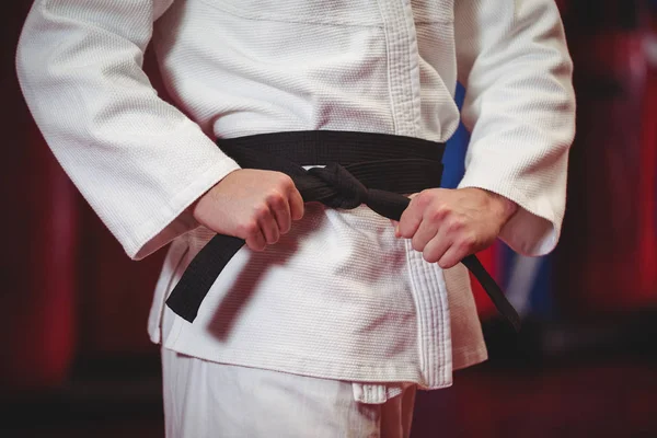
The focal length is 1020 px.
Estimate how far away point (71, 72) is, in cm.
120.6
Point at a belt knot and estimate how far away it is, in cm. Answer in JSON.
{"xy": [341, 186], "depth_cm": 122.9}
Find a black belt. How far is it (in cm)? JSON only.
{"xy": [334, 189], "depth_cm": 123.6}
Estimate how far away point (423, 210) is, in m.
1.202
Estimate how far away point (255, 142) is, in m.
1.290
